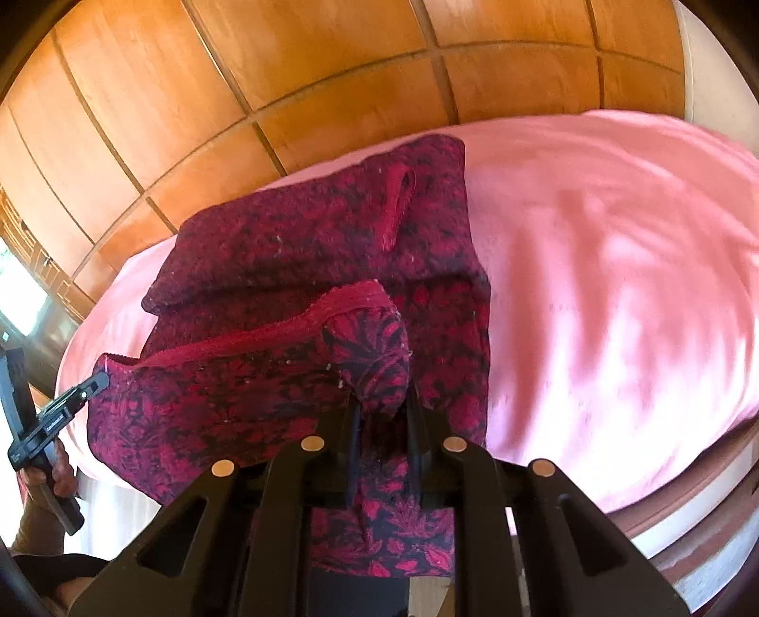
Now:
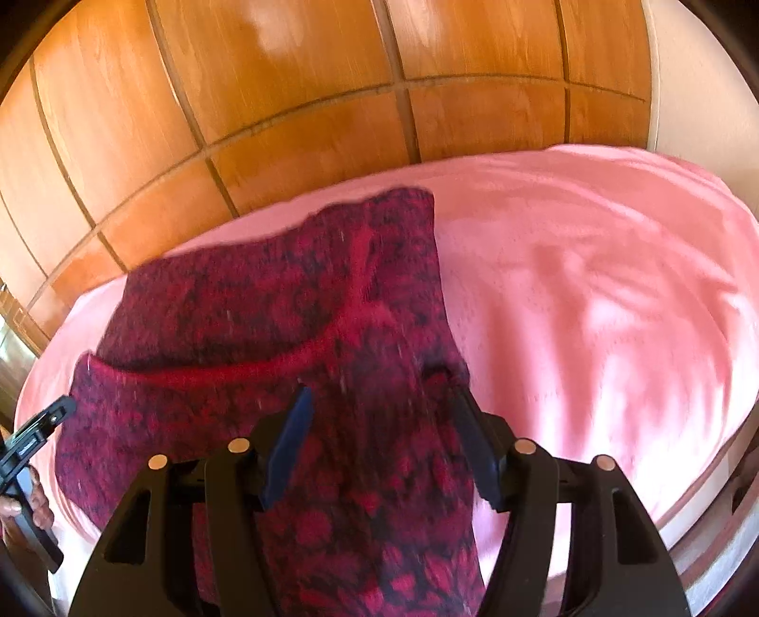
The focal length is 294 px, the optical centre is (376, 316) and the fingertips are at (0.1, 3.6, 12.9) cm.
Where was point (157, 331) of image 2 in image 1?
[210, 260]
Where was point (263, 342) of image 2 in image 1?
[309, 259]
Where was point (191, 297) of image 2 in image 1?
[244, 231]
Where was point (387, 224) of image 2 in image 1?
[421, 165]
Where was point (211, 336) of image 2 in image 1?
[261, 257]
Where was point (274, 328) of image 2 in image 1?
[319, 247]
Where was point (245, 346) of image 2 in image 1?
[292, 263]
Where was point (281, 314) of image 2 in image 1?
[325, 235]
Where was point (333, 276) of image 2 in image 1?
[371, 204]
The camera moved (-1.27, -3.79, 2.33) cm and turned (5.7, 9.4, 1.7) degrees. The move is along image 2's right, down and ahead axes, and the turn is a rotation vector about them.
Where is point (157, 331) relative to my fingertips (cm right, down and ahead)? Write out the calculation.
Match in image 1: (210, 260)
Lens distortion: too large to triangulate
Depth by eye ~ 20.8 cm
Right of the camera ~ -19.6 cm
Down from the camera ~ 1.4 cm
From the fingertips = (right, down, depth) - fingertips = (-19.6, 1.4, 20.8) - (0.1, 3.6, 12.9) = (-19.7, -2.2, 7.9) cm
Would closing now pinch that exact spot? no
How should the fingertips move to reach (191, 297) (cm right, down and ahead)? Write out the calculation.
Match in image 1: (244, 231)
Lens distortion: too large to triangulate
Depth by eye ~ 21.9 cm
Right of the camera ~ -16.2 cm
Down from the camera ~ -1.7 cm
From the fingertips = (right, down, depth) - fingertips = (-16.2, -1.7, 21.9) - (0.1, 3.6, 12.9) = (-16.3, -5.3, 9.0) cm
Would closing now pinch that exact spot? no
